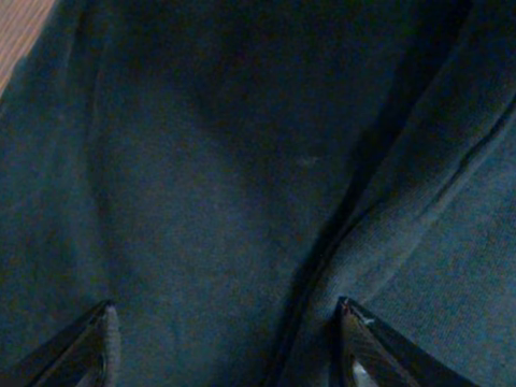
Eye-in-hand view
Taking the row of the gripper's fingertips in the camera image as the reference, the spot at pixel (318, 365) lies below it.
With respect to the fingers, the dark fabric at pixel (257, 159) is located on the right.
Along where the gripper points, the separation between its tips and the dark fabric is 37 millimetres.
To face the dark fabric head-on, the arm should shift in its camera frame up.
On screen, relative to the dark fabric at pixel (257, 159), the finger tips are lower.
